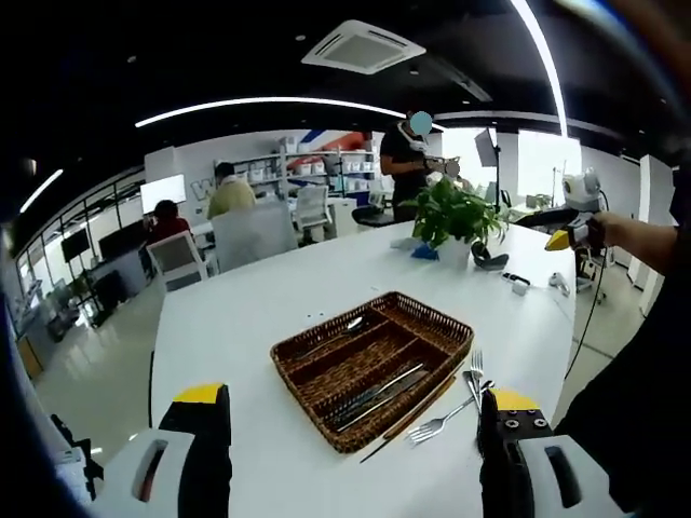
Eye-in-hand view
Query: Is the camera more than 99cm away from the potted plant near (454, 217)?
Result: Nope
Query: Which one's further back, the spoon near (351, 326) or the thin dark stick near (417, 411)?
Result: It would be the spoon.
Query: Estimate, in the real 3D scene, the distance from the thin dark stick near (417, 411) to the potted plant near (454, 217). (in cm)
Result: It's about 63.4cm.
Query: What is the depth value of the spot at (289, 186), in cm?
Result: Close to 486.0cm.
Query: Distance, the brown wicker tray near (314, 348) to the spot at (226, 359), in cm?
Result: Just about 21.6cm.
Query: The brown wicker tray near (314, 348) — depth, in cm?
Result: It's about 47.3cm away.
Query: Which is nearest the camera out of the spot at (446, 413) and the spot at (543, 198)?
Result: The spot at (446, 413) is nearer.
Query: So how far away from us is the spot at (270, 181) in this picture, in cm?
Result: Its depth is about 464.3cm.
